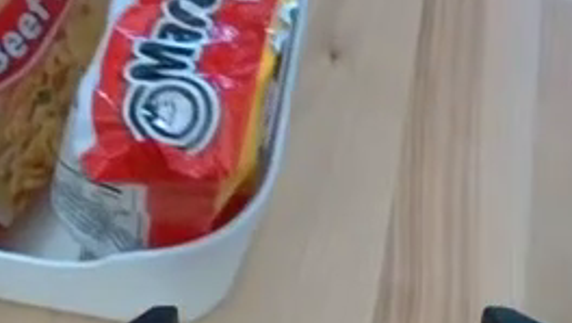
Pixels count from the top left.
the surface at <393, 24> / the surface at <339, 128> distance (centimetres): 5.2
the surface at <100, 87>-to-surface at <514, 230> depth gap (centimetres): 12.1
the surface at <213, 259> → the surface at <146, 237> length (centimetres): 1.7
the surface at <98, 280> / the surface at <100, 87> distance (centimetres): 6.1
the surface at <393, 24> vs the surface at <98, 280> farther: surface at <393, 24>
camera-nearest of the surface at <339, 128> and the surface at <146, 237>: surface at <146, 237>
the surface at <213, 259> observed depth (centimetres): 15.4
